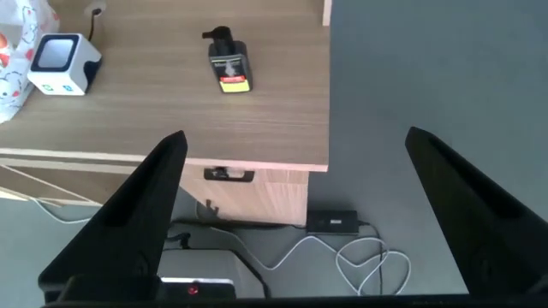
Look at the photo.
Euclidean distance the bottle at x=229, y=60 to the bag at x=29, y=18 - 45 cm.
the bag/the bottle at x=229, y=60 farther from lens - The bag.
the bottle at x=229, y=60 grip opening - 6 cm.
